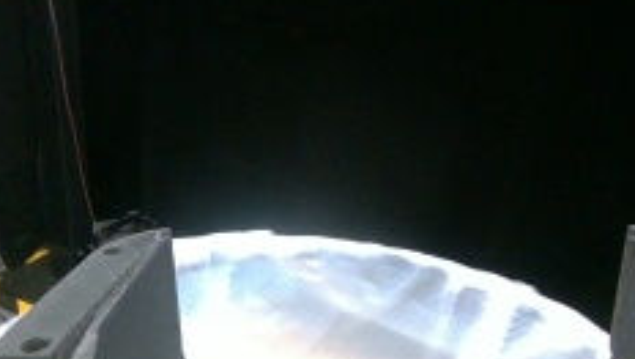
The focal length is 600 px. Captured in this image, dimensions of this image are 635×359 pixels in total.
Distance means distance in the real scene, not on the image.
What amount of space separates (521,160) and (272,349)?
38.60 inches

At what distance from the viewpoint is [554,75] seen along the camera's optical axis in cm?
106.6

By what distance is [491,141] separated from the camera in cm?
116.3

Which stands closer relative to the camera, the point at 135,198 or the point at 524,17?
the point at 524,17

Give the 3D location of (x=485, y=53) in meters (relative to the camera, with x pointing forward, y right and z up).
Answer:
(1.111, 0.314, 0.232)

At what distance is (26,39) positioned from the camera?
1381mm

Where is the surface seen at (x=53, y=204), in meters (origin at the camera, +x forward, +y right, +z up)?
(1.570, -0.686, -0.067)

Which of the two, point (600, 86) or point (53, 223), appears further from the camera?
point (53, 223)

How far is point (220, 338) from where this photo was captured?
0.836ft

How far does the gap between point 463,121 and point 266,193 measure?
524mm

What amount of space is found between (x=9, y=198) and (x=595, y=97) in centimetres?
133.5

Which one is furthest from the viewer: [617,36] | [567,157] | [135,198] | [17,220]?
[135,198]

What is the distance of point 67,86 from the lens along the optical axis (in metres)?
1.45

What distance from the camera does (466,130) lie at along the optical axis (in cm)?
118.0

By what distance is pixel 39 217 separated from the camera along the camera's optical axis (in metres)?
1.58

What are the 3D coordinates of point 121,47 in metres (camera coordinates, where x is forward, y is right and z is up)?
(1.493, -0.475, 0.317)

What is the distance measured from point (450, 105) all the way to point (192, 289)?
39.55 inches

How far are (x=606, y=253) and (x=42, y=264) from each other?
1.39 m

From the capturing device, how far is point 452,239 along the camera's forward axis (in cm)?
127.1

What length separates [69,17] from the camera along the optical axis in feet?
4.60

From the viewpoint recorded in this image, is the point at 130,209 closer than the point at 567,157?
No

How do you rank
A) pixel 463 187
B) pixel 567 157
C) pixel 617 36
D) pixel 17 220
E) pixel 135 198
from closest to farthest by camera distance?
1. pixel 617 36
2. pixel 567 157
3. pixel 463 187
4. pixel 17 220
5. pixel 135 198

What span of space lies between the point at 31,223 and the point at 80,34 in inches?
19.98
